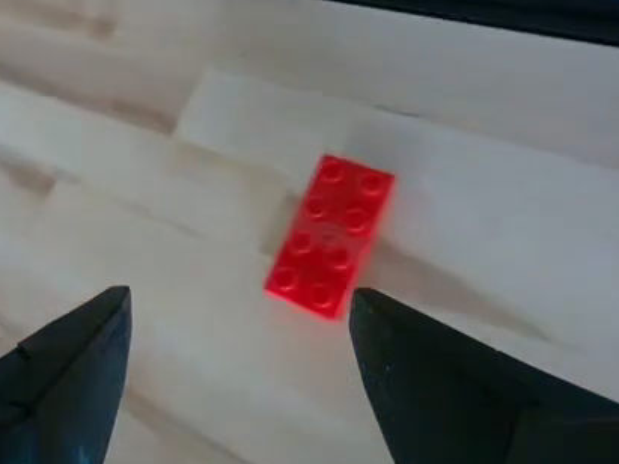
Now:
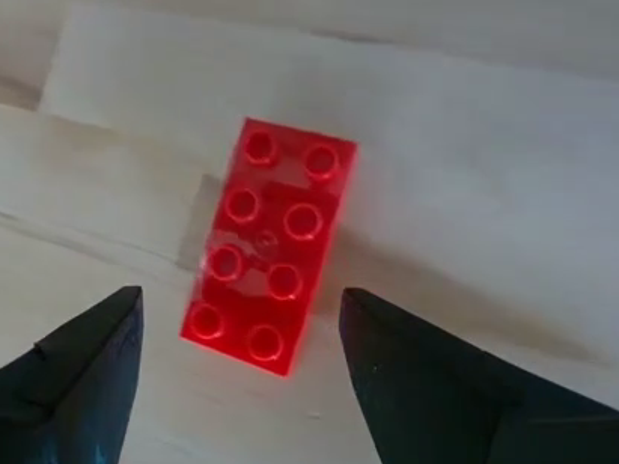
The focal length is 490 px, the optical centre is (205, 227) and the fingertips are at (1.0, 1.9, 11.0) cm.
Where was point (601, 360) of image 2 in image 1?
[550, 338]
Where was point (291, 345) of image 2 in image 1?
[338, 299]
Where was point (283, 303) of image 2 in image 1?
[337, 271]
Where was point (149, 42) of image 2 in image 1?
[259, 100]
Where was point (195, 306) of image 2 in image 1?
[277, 268]
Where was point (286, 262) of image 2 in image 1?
[342, 245]
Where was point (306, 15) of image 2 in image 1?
[372, 94]
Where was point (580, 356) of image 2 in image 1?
[533, 333]
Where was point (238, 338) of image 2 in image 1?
[303, 292]
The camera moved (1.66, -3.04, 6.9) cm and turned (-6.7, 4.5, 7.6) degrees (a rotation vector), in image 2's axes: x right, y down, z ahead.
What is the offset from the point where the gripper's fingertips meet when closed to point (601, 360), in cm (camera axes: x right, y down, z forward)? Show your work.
Match in image 1: (550, 338)
Lens distortion: small
Without the rotation = (550, 338) rotated by (6.7, -4.5, -7.6) degrees = (498, 234)
Parallax in y = 234 - 360 = -126 px
Pixels from centre = 234 - 227 = 7 px
Depth = (focal length × move down - pixels from centre × move ahead) / parallax = (490 × (-3.04) - 7 × 6.9) / (-126) = (-1489.6 - 48.3) / (-126) = -1537.9 / (-126) = 12.2 cm
Right of the camera ≈ 10.0 cm
Down from the camera ≈ 3.4 cm
Offset = (right, down, depth) - fingertips = (10.0, 3.4, 12.2) - (1.0, 1.9, 11.0) = (9.0, 1.5, 1.2) cm
Between the fingers? no
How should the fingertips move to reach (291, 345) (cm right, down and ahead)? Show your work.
Match in image 1: (338, 299)
Lens distortion: small
Without the rotation = (338, 299) rotated by (6.7, -4.5, -7.6) degrees = (301, 225)
Parallax in y = 225 - 345 = -120 px
Pixels from centre = 225 - 227 = -2 px
Depth = (focal length × move down - pixels from centre × move ahead) / parallax = (490 × (-3.04) - (-2) × 6.9) / (-120) = (-1489.6 - (-13.8)) / (-120) = -1475.8 / (-120) = 12.3 cm
Right of the camera = (x - centre x) × depth / focal length = (291 - 205) × 12.3 / 490 = 2.2 cm
Down from the camera = (y - centre y) × depth / focal length = (345 - 227) × 12.3 / 490 = 3.0 cm
Offset = (right, down, depth) - fingertips = (2.2, 3.0, 12.3) - (1.0, 1.9, 11.0) = (1.2, 1.1, 1.3) cm
Between the fingers? maybe
